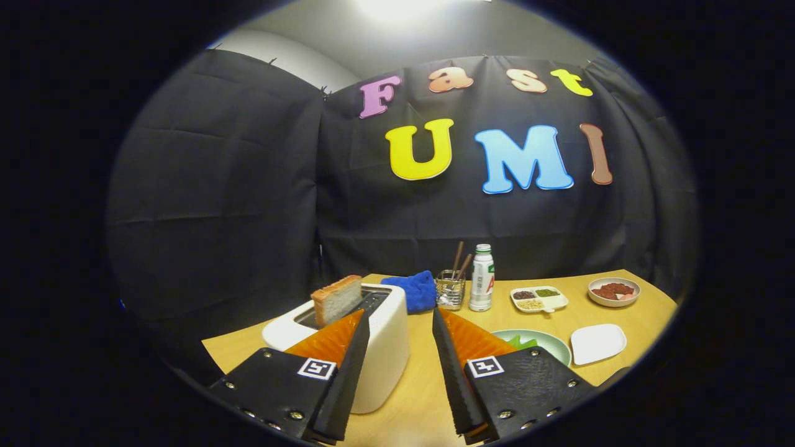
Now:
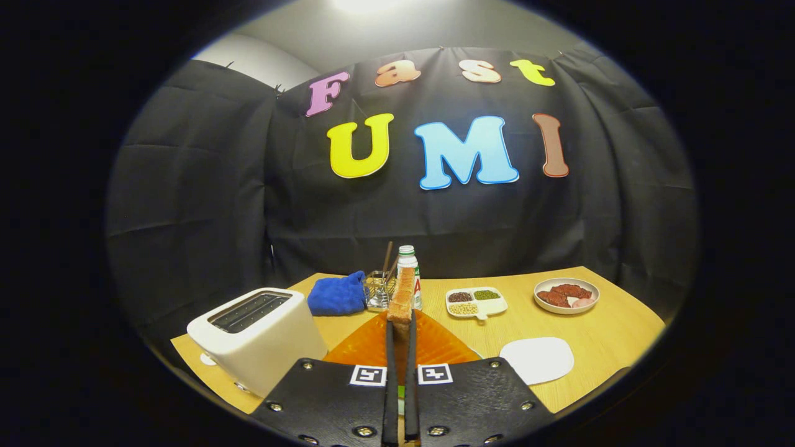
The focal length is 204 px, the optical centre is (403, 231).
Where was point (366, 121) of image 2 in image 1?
[426, 126]
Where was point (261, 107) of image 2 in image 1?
[309, 106]
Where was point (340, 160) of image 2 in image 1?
[401, 162]
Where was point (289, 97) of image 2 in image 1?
[338, 98]
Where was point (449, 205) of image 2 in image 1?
[511, 209]
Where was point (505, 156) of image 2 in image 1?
[560, 163]
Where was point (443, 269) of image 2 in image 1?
[504, 270]
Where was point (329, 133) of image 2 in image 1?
[388, 135]
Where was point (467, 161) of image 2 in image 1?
[526, 168]
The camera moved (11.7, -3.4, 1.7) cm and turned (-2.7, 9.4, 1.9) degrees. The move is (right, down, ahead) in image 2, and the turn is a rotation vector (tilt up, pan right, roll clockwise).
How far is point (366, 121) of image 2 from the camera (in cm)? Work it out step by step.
Match in image 1: (426, 126)
Lens distortion: too large to triangulate
Depth by eye ≈ 76.8 cm
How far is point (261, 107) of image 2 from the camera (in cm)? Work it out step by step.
Match in image 1: (309, 106)
Lens distortion: too large to triangulate
Depth by eye ≈ 76.5 cm
